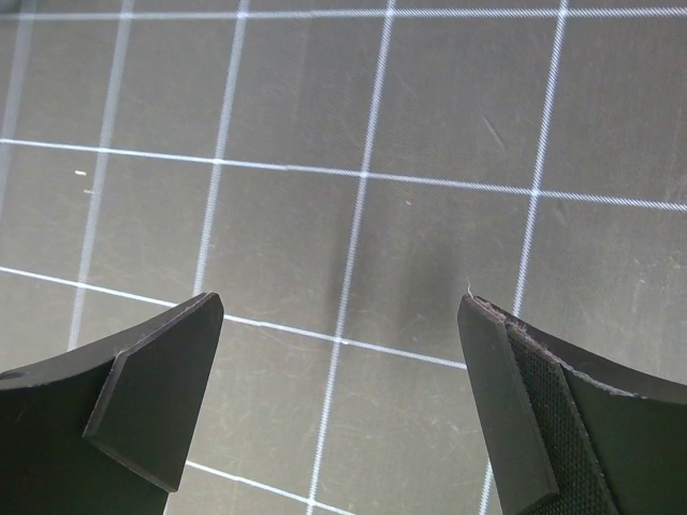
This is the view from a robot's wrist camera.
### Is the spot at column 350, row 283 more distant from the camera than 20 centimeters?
yes

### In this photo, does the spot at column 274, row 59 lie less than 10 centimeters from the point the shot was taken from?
no

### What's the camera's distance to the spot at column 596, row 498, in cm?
7.1 centimeters or so.

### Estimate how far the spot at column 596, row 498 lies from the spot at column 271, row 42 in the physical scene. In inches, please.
It's about 12.2 inches.

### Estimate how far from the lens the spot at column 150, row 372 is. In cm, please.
Its depth is about 9.7 centimeters.

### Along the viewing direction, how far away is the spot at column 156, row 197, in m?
Roughly 0.314 meters.

